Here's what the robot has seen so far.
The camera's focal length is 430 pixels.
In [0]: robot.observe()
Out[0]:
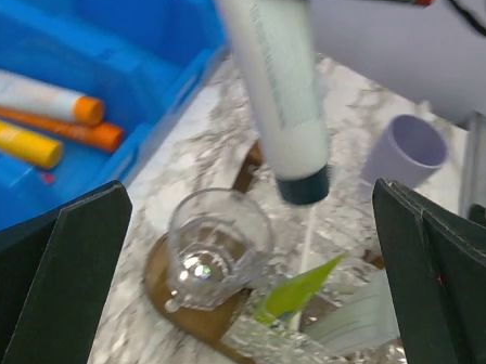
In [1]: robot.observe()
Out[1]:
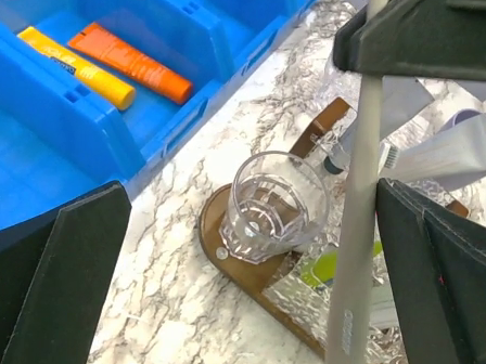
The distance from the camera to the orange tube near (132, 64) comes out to 479 mm.
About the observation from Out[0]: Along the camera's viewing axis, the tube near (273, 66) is 178 mm out.
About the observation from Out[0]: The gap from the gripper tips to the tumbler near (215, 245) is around 265 mm.
